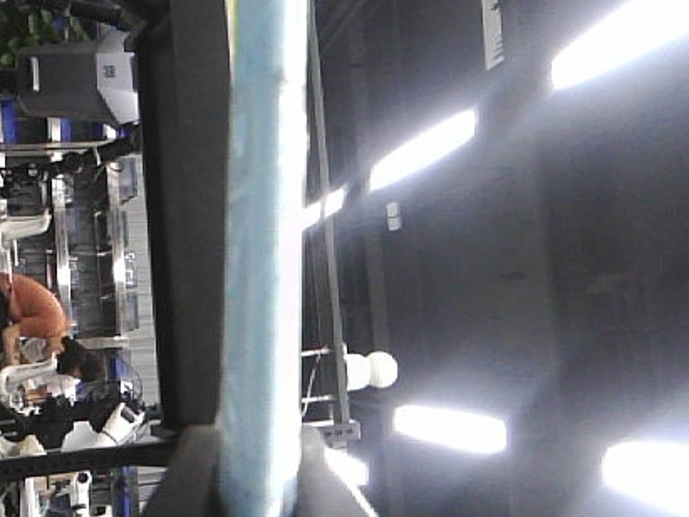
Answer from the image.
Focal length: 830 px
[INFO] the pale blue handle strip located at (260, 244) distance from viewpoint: 8.7 centimetres
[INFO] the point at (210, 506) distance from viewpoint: 9.6 centimetres
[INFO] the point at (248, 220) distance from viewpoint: 8.7 centimetres
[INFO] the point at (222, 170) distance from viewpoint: 151.2 centimetres
